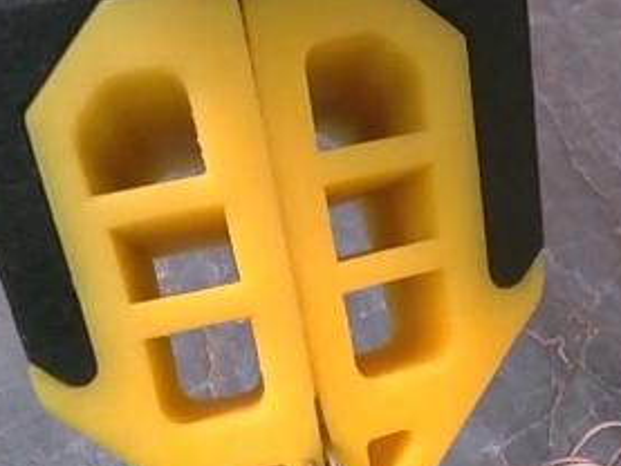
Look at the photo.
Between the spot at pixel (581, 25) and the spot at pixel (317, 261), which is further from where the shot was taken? The spot at pixel (581, 25)
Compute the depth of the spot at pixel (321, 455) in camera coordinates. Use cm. Roughly 9.1 centimeters
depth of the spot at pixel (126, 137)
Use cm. Roughly 9.0 centimeters
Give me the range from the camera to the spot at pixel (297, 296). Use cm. Roughly 8.7 centimeters
